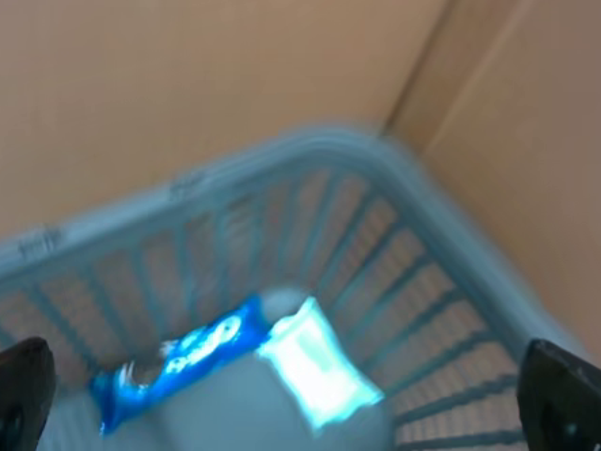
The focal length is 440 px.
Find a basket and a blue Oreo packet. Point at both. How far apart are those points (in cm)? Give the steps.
Basket: pixel (319, 213), depth ≈ 43.1 cm
Blue Oreo packet: pixel (234, 334), depth ≈ 48.2 cm
Gap across the image ≈ 16.0 cm
Depth gap = 48.2 - 43.1 = 5.1 cm
Straight-line distance = √(gap across the image² + depth gap²) = √(16.0² + 5.1²) = 16.8 cm
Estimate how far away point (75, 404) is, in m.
0.446
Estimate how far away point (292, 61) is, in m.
0.489
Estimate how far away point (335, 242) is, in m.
0.453
